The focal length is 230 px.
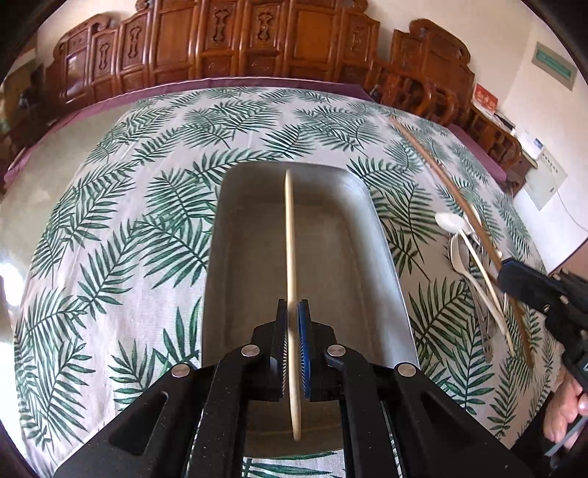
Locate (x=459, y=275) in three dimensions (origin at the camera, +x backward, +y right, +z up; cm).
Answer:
(-21.7, 19.9, -3.1)

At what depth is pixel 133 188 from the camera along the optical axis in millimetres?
218

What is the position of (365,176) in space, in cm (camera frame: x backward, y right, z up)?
(-28.4, 9.8, 10.0)

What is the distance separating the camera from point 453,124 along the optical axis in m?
1.016

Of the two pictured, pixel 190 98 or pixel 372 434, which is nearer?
pixel 372 434

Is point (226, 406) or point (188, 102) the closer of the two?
point (226, 406)

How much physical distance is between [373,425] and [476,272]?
0.931 feet

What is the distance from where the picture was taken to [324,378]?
70mm

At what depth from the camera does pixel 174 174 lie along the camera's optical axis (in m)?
0.238

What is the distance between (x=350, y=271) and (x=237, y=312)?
0.103 m

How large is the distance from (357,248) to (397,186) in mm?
146

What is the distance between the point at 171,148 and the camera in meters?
0.269

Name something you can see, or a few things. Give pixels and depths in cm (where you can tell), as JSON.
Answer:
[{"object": "grey tray", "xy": [379, 236], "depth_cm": 16.1}, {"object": "long brown chopstick", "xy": [451, 184]}, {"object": "pale chopstick", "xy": [289, 239], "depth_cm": 14.8}]

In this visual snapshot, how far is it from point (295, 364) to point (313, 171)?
155mm

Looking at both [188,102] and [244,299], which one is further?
[188,102]

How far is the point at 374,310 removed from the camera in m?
0.168

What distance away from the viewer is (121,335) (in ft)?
0.439

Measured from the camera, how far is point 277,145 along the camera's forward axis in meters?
0.293
